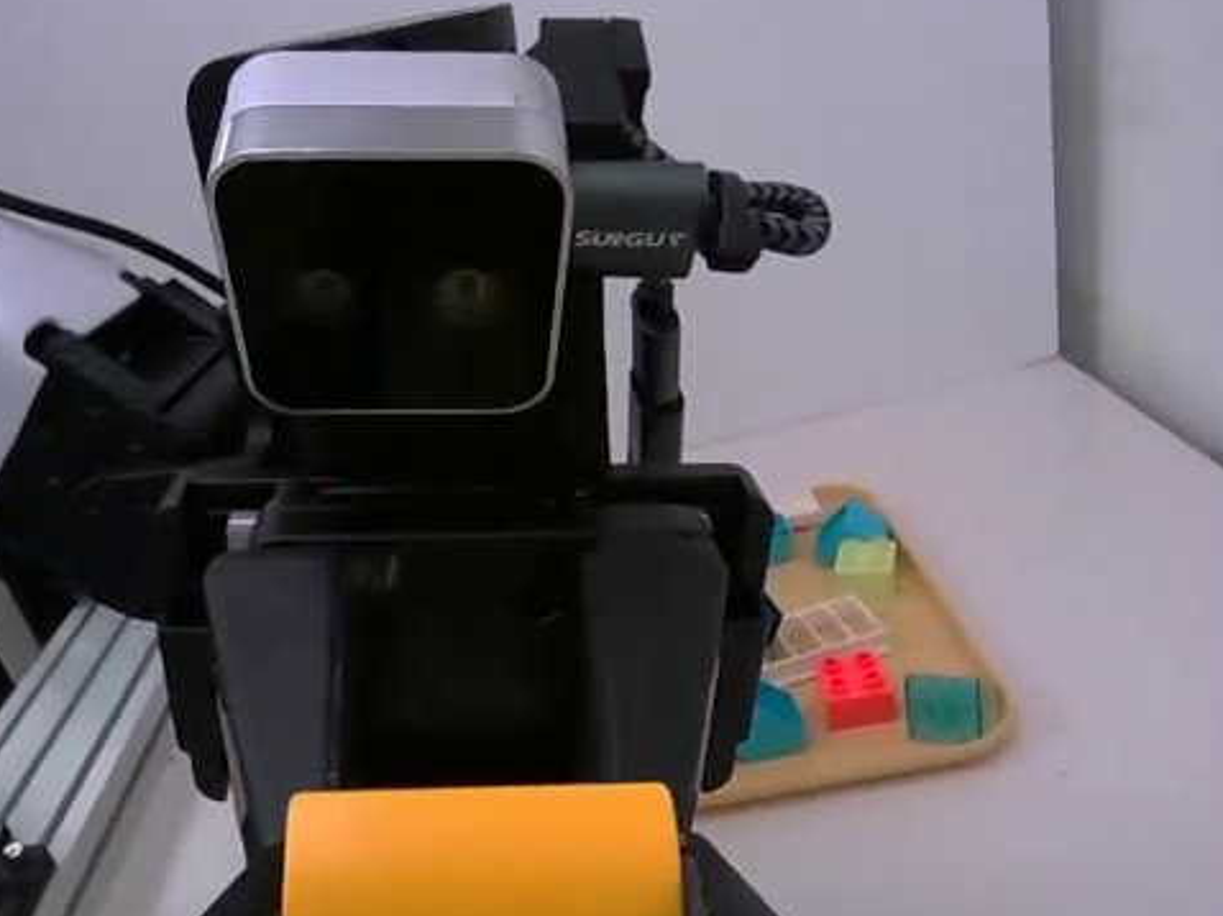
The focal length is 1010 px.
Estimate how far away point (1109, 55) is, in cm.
66.2
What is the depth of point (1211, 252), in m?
0.601
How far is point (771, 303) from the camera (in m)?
0.763
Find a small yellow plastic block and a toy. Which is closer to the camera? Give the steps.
Small yellow plastic block: at (863, 564), depth: about 57.5 cm
Toy: at (858, 692), depth: about 48.2 cm
Compare the depths: 48.2 < 57.5
Closer: toy
